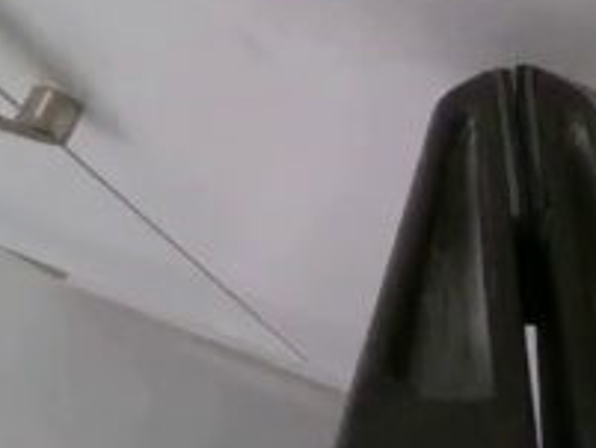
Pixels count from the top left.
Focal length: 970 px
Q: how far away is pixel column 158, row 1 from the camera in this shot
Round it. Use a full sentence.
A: The z-distance from the camera to pixel column 158, row 1 is 18 cm.
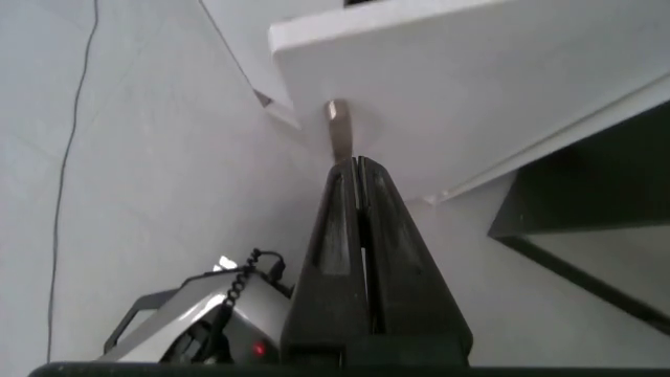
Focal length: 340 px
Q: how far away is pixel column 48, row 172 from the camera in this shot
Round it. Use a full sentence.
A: The z-distance from the camera to pixel column 48, row 172 is 112 cm.
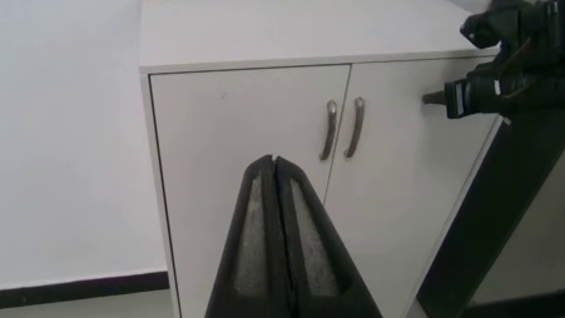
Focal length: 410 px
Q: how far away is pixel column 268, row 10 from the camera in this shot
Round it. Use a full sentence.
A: The z-distance from the camera to pixel column 268, row 10 is 73 cm.
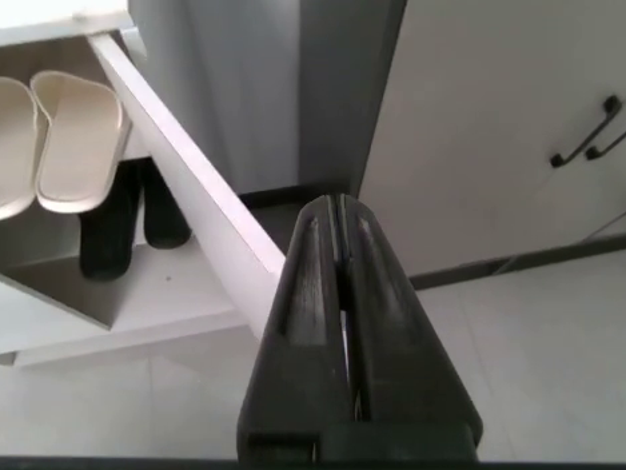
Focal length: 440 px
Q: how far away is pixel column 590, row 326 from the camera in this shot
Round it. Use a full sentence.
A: The z-distance from the camera to pixel column 590, row 326 is 114 cm.
